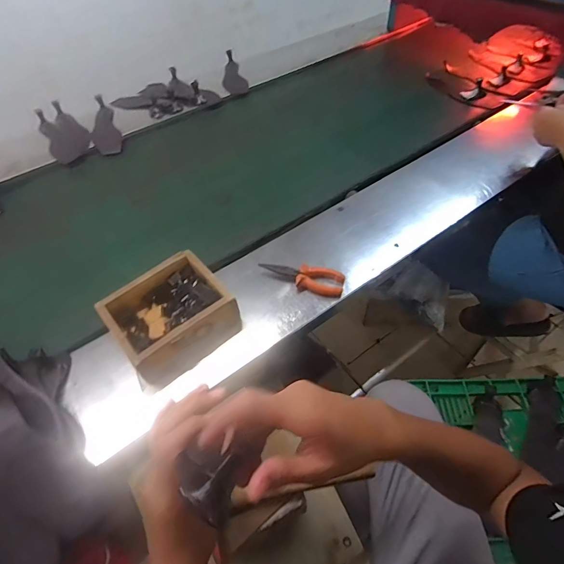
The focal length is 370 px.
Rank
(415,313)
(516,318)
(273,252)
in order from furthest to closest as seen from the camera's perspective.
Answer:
(415,313)
(516,318)
(273,252)

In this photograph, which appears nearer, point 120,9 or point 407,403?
point 407,403

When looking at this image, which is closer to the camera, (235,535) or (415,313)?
(235,535)

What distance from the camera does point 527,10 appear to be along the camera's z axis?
1023 mm

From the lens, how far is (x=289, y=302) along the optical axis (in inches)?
25.88

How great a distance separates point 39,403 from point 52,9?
5.456ft

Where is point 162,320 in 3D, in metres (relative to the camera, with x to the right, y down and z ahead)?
(-0.201, 0.065, 0.620)

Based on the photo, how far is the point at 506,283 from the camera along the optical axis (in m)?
0.888

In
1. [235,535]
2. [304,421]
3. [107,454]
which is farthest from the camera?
[107,454]

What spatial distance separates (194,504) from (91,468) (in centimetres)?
36.5

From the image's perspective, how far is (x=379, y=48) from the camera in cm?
141.9

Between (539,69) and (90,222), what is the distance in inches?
54.61

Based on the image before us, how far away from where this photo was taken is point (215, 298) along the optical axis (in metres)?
0.603

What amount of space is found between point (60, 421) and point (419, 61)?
1.553 m

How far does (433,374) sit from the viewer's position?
4.735ft

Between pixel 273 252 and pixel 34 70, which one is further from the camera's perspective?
pixel 34 70

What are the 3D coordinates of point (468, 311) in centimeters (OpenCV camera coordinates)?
(58.6, 9.1, 115.4)

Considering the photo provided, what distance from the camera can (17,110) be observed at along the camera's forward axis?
1547 mm

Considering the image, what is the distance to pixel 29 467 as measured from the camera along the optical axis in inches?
18.74

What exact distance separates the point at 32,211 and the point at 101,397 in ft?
1.795

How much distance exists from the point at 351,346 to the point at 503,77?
107.0 cm

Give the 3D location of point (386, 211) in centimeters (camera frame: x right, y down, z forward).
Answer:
(22.3, -15.1, 78.6)

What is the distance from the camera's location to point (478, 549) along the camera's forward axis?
46.1cm
